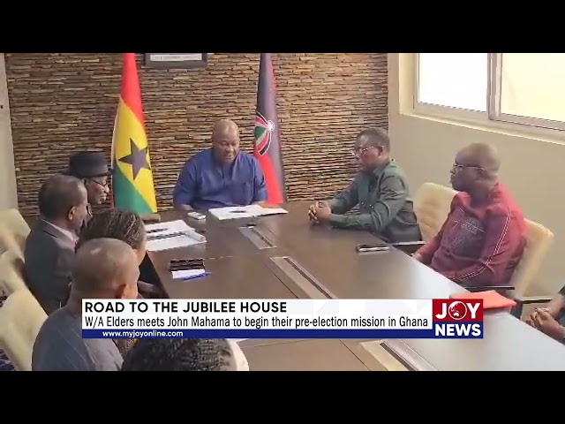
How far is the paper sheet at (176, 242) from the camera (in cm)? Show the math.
Endpoints: (146, 246), (204, 237)
Actual size: about 25.7 cm
Size in the image = sqrt((204 - 146)^2 + (246 - 237)^2) = 59 px
Focal length: about 690 px
Distance from the camera = focal length * actual size / size in the image = 690 * 25.7 / 59 = 300.6 cm
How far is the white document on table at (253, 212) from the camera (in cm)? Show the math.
Endpoints: (211, 214), (284, 208)
Actual size: about 37.1 cm
Size in the image = sqrt((284 - 211)^2 + (214 - 208)^2) = 73 px
Distance from the camera = focal length * actual size / size in the image = 690 * 37.1 / 73 = 350.7 cm
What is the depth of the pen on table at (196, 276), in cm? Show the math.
Endpoints: (183, 280), (209, 273)
Actual size: about 9.7 cm
Size in the image = sqrt((209 - 183)^2 + (280 - 273)^2) = 27 px
Distance from the camera = focal length * actual size / size in the image = 690 * 9.7 / 27 = 247.9 cm
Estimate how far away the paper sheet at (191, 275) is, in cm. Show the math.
Endpoints: (172, 276), (207, 273)
Actual size: about 13.1 cm
Size in the image = sqrt((207 - 172)^2 + (276 - 273)^2) = 35 px
Distance from the camera = focal length * actual size / size in the image = 690 * 13.1 / 35 = 258.3 cm
